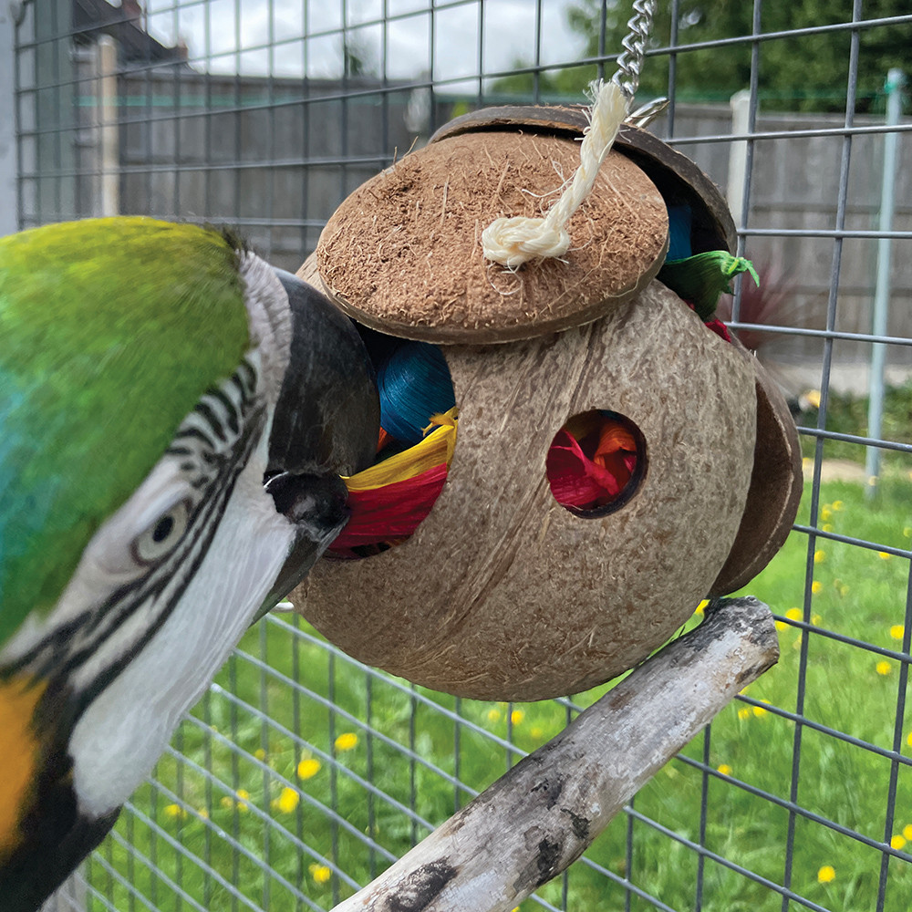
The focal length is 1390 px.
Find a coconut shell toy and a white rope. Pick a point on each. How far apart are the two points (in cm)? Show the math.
Coconut shell toy: pixel (547, 408), depth ≈ 33.1 cm
White rope: pixel (553, 225), depth ≈ 31.5 cm
Offset across the image ≈ 4.1 cm
Depth offset = 33.1 - 31.5 = 1.6 cm
Straight-line distance = √(offset across the image² + depth offset²) = √(4.1² + 1.6²) = 4.4 cm
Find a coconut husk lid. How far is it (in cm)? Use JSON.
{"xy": [445, 223], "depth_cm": 33.5}
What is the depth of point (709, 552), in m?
0.348
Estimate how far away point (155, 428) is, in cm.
26.3
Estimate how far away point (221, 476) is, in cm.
27.9
